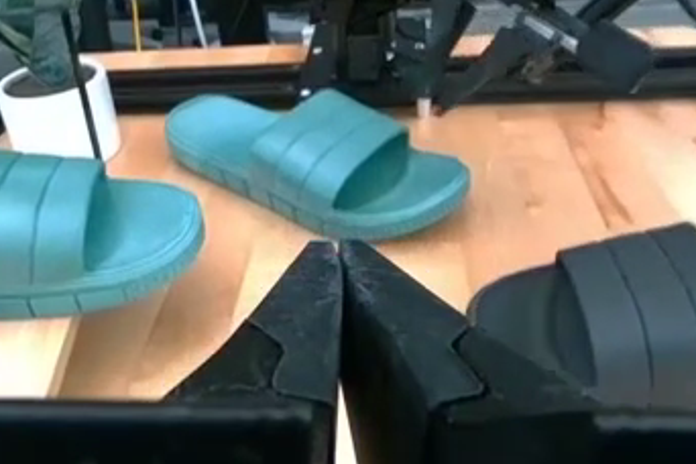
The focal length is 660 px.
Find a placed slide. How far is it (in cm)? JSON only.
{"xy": [47, 239], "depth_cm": 32.4}
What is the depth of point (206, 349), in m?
0.388
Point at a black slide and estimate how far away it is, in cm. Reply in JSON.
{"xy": [680, 330], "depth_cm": 28.7}
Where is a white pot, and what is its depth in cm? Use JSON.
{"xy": [43, 119], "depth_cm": 55.4}
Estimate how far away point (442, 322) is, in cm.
7.3
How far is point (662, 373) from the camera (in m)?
0.287
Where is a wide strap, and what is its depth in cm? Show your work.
Position in the image: (310, 151)
Edges: (270, 192), (367, 108)
Size in the image = √((367 − 270)² + (192 − 108)²) = 128 px
Physical size ≈ 9.9 cm
Depth = focal length × physical size ÷ size in the image = 660 × 9.9 ÷ 128 = 51.0 cm
